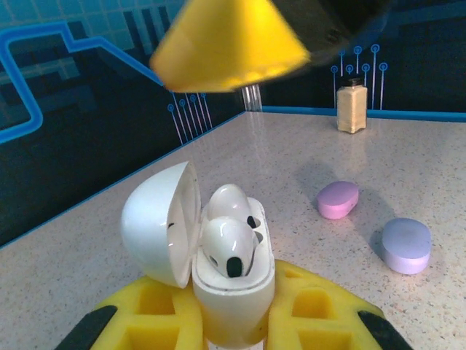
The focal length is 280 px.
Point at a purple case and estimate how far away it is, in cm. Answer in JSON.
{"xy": [407, 244], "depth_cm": 26.0}
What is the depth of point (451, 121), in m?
0.558
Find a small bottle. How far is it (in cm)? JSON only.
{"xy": [351, 107], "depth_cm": 52.5}
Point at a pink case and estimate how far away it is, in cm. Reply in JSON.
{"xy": [338, 199], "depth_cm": 34.1}
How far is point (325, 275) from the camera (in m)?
0.279
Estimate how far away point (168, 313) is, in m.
0.069
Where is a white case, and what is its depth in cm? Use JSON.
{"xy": [234, 295], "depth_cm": 5.8}
